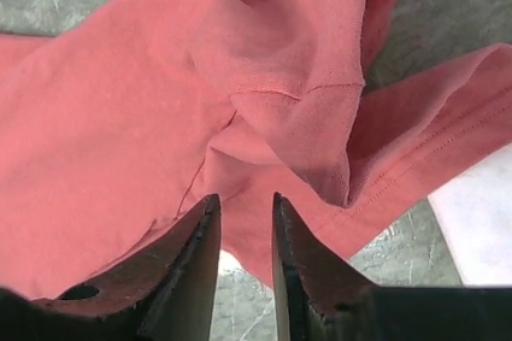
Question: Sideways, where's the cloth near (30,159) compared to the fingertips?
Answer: Best guess: 6.1 inches left.

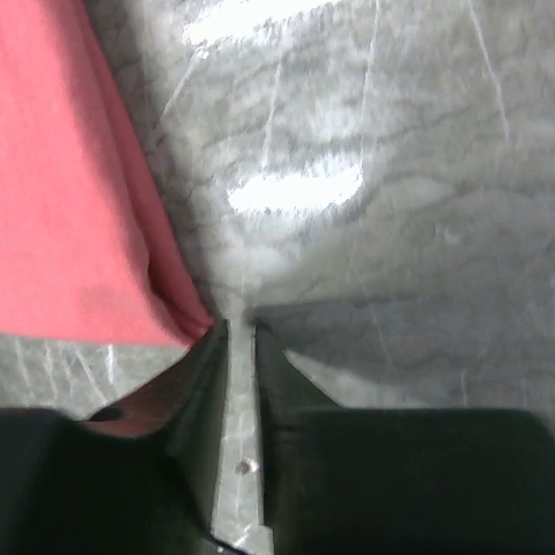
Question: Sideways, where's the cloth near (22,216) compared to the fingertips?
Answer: Best guess: 3.2 inches left.

